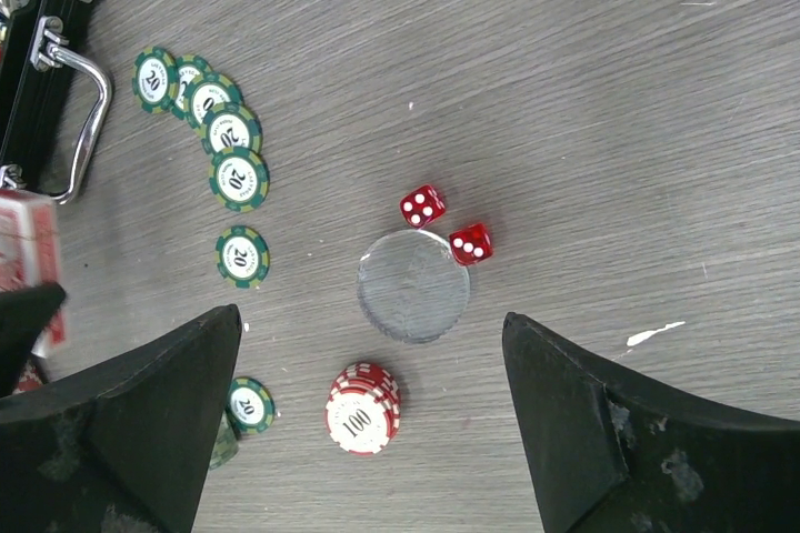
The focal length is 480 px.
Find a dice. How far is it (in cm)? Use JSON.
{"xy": [421, 204], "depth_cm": 24.1}
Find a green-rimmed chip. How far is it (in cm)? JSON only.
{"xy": [238, 180], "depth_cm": 29.1}
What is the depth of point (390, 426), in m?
0.263
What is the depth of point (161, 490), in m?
0.099
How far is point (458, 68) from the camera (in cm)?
24.0
